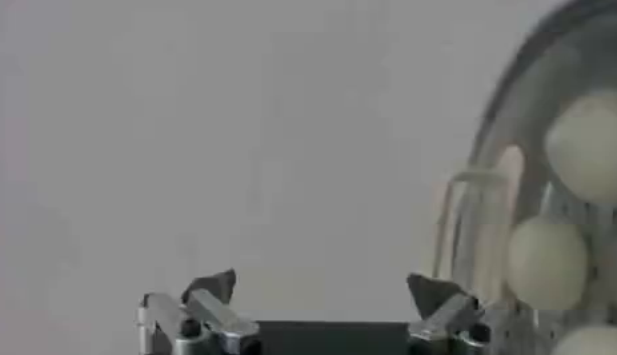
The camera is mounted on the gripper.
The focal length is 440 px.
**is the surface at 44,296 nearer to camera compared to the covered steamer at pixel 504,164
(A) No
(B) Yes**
(A) No

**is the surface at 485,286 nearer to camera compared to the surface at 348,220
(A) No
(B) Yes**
(B) Yes

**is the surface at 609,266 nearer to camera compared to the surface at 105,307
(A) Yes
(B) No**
(A) Yes

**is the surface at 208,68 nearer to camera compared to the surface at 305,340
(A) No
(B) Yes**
(A) No

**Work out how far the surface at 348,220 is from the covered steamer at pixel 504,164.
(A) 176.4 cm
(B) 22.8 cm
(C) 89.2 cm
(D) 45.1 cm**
(B) 22.8 cm

